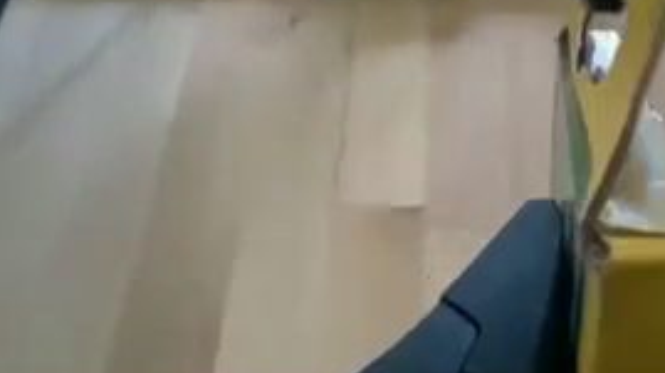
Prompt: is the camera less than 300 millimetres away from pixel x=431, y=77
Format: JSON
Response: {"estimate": false}

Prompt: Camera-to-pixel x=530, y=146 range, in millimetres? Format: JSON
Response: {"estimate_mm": 437}

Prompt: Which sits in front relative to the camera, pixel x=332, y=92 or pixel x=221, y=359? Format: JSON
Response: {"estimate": "pixel x=221, y=359"}

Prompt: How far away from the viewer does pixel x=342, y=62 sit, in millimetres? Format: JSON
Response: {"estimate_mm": 484}

